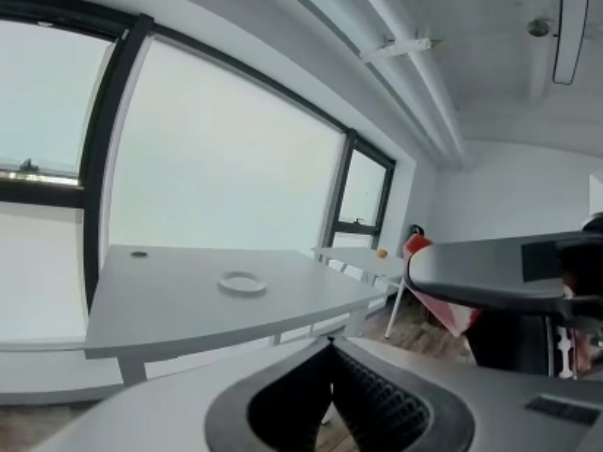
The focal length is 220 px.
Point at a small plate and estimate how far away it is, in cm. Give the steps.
Position in the image: (244, 283)
Edges: (219, 283), (266, 283)
Apparent span = 266 - 219 = 47 px
Physical span ≈ 14.4 cm
Distance = focal length · physical span / apparent span = 220 · 14.4 / 47 = 67.4 cm
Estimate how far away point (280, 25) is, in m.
0.89
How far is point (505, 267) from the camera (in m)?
0.09
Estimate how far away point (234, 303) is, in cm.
52.5
